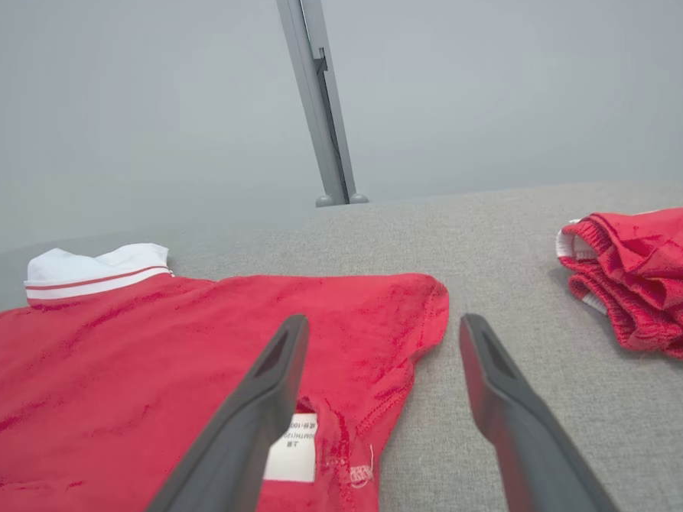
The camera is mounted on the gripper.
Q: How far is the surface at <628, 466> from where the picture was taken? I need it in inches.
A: ~6.4in
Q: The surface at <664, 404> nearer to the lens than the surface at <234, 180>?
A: yes
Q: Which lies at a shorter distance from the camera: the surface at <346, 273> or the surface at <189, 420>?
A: the surface at <189, 420>
